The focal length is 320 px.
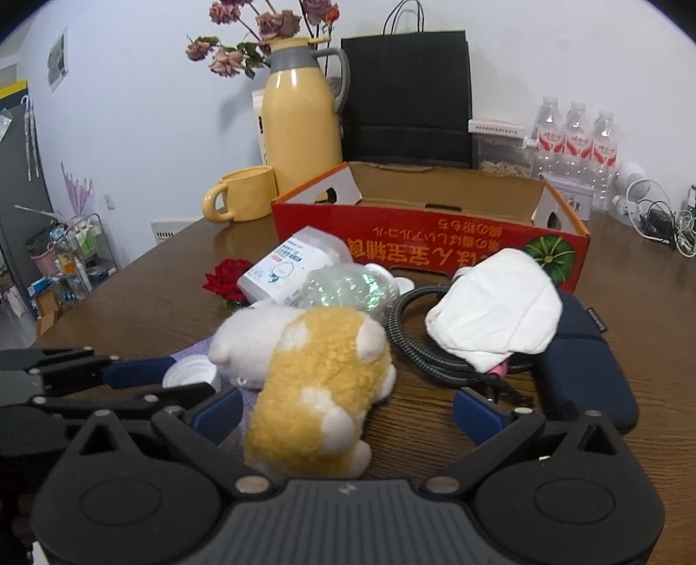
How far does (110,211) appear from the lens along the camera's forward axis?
1236mm

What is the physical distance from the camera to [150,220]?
1143 millimetres

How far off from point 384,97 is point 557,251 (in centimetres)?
45.9

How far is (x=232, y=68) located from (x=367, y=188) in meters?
0.379

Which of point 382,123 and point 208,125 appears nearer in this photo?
point 382,123

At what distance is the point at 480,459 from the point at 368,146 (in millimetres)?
628

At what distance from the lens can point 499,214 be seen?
44.0 centimetres

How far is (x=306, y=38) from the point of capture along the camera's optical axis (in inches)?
15.35

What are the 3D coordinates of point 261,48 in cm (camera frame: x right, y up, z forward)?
(-16.6, 50.1, 43.8)

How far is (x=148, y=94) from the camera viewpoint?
0.786 metres

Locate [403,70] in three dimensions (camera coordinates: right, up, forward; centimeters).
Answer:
(9.9, 44.4, 46.2)

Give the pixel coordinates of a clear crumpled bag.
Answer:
(348, 286)

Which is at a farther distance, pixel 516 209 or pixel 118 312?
pixel 516 209

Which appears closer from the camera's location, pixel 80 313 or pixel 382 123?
pixel 80 313

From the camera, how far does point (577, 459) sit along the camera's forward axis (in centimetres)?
5.4

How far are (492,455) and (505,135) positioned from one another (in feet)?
1.739

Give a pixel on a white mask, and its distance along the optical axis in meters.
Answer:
(495, 309), 0.200 meters

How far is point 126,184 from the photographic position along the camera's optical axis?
1.081 metres

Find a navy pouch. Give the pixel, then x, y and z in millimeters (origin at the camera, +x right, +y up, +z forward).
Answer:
(583,370), at (146, -35, 161)

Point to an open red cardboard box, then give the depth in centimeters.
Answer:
(429, 235), 28.2 centimeters

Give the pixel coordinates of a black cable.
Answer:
(423, 351)

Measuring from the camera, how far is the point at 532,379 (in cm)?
19.7
